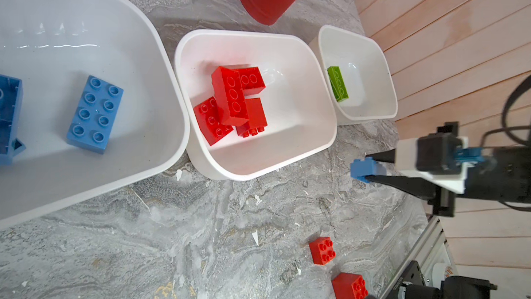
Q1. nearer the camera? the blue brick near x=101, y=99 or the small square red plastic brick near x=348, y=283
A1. The blue brick

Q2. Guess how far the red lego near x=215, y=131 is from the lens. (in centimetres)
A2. 30.2 cm

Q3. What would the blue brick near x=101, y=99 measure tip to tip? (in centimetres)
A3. 6.5 cm

